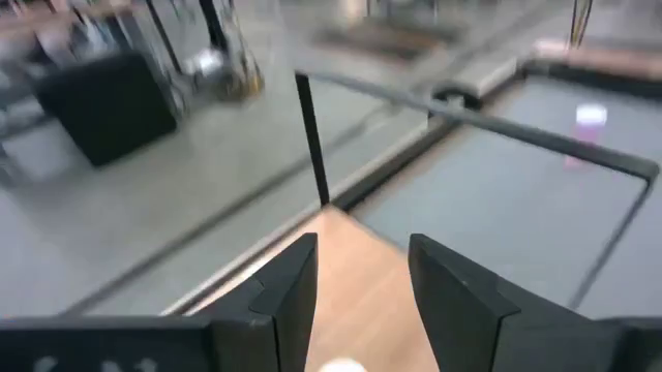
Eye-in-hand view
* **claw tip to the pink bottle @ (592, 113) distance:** 0.378 m.
